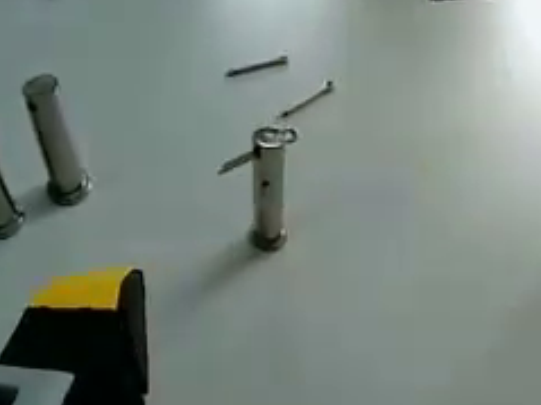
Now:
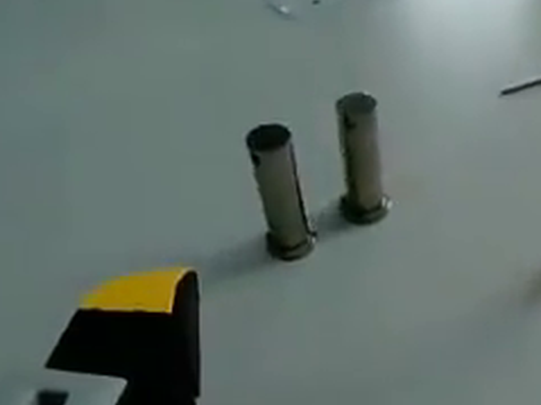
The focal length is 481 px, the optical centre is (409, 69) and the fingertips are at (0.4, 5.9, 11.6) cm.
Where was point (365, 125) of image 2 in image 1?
[47, 106]
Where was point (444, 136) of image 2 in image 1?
[165, 117]
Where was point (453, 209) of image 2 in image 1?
[149, 191]
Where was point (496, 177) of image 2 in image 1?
[198, 160]
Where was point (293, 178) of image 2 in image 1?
out of view
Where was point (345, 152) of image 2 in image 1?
[37, 133]
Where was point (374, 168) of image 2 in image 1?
[67, 149]
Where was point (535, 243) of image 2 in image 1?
[220, 228]
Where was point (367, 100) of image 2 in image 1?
[52, 81]
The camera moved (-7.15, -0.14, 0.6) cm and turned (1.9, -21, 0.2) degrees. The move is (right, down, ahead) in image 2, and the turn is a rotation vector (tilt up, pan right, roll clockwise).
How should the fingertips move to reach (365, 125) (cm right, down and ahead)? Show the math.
Match in image 1: (47, 106)
Lens distortion: too large to triangulate
Depth by eye ≈ 21.2 cm
Right of the camera = (x − centre x) × depth ÷ focal length = (365 − 409) × 21.2 ÷ 481 = -1.9 cm
Down from the camera = (y − centre y) × depth ÷ focal length = (125 − 69) × 21.2 ÷ 481 = 2.5 cm
From the fingertips = (right, down, depth) − fingertips = (-1.9, 2.5, 21.2) − (0.4, 5.9, 11.6) = (-2.3, -3.4, 9.6) cm
Would the fingertips close on that exact spot? no
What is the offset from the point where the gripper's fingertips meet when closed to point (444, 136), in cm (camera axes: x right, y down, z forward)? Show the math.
Match in image 1: (165, 117)
Lens distortion: too large to triangulate
Depth by eye ≈ 30.1 cm
Right of the camera ≈ 2.3 cm
Down from the camera ≈ 4.3 cm
From the fingertips = (right, down, depth) − fingertips = (2.3, 4.3, 30.1) − (0.4, 5.9, 11.6) = (1.9, -1.6, 18.5) cm
Would the fingertips close on that exact spot? no
